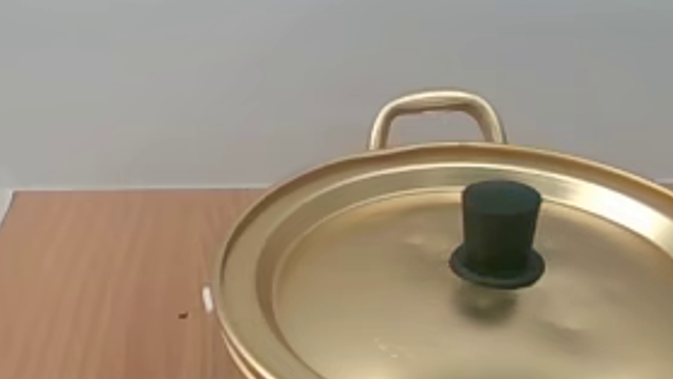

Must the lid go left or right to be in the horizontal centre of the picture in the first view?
Left
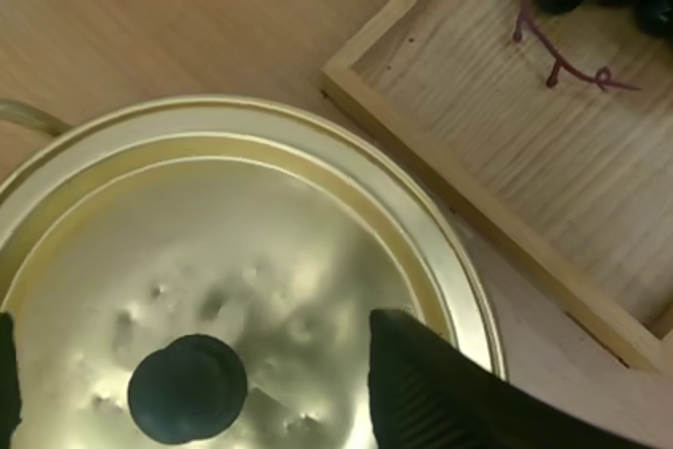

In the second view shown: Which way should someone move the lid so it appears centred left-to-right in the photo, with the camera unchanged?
Right
